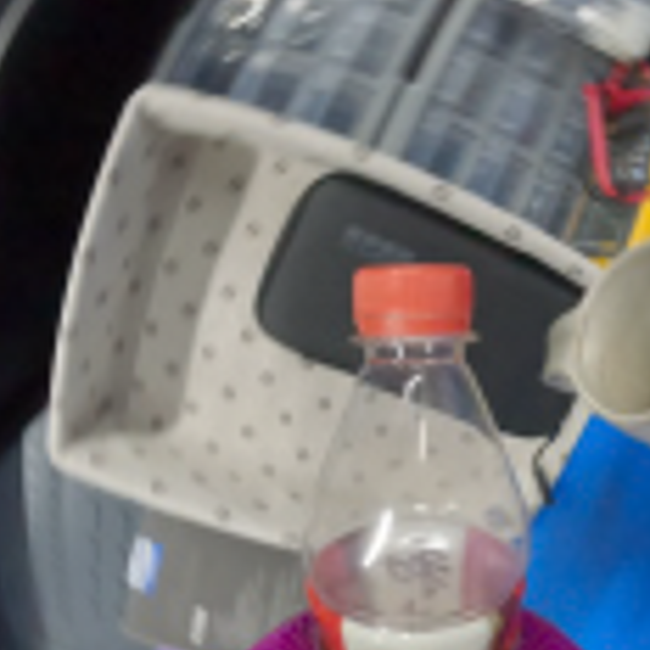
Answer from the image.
Does point (193, 98) or point (98, 635) sit farther from the camera? The more distant is point (98, 635).
What distance separates point (613, 238) from the camera (inches)? 10.7 inches or so.
Which is farther from the spot the photo was taken from, point (624, 501) or point (624, 585)? Point (624, 501) is the more distant one.
Estimate, in the real 3D scene, the distance from point (98, 635) to point (159, 630). In inches, please. The distance is about 19.7 inches.
How much distance lies between point (613, 238) and point (624, 501), point to point (inches)? It's about 6.6 inches.
How far does point (159, 630) lie from the point of view of this shot (inches)? Its depth is about 13.6 inches.
20 inches: is point (596, 131) farther than that from the camera? No
How far is it from point (596, 131) over to point (624, 585) (inches)? About 11.9 inches apart.
